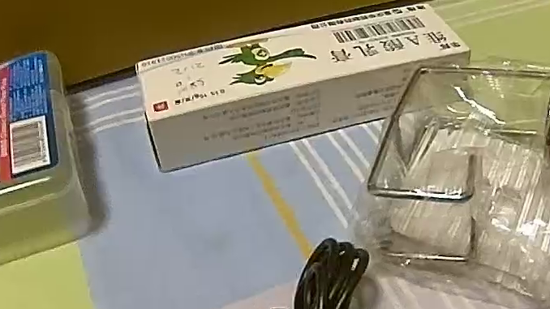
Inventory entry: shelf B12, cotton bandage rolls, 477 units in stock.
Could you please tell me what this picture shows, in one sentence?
A white carton printed with green birds lies on a patterned cloth, with a translucent container, some clear plastic packaging and a black cable around it.
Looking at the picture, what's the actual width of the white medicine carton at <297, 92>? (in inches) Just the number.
1.7
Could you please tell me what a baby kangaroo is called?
A joey
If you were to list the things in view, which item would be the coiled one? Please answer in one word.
Cable
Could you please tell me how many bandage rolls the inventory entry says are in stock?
The entry says 477 units are in stock.
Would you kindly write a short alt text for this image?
Assorted small household items on a striped, colourful cloth.
